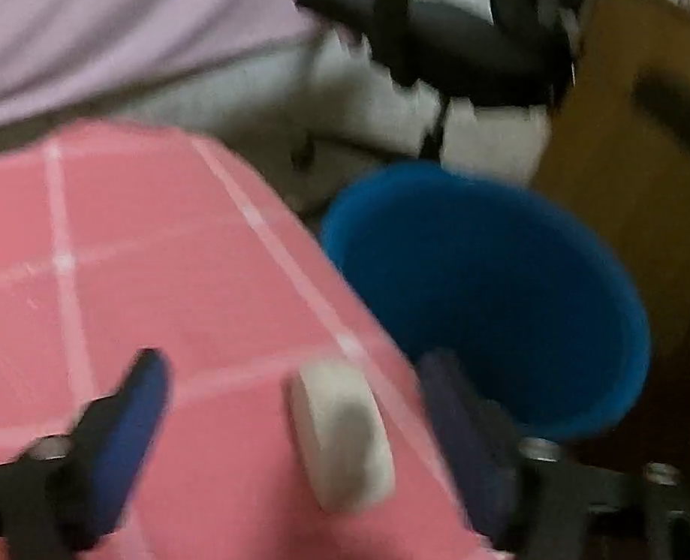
- Give the 3D distance separating the pink checked tablecloth at (x=3, y=407) and the spot at pixel (x=425, y=499). Tell me briefly. It may not be in the frame, in which case answer "unknown".
- About 157 millimetres, straight-line.
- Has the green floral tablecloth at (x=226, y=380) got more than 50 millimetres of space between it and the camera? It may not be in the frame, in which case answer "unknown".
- unknown
- Camera-to-spot at pixel (x=272, y=488) range? Tell me briefly.
- I'd estimate 139 millimetres.
- From this vantage point, how far off is the blue basin at (x=483, y=287)? Tell me briefly. It may not be in the frame, in which case answer "unknown".
- Roughly 465 millimetres from the viewpoint.
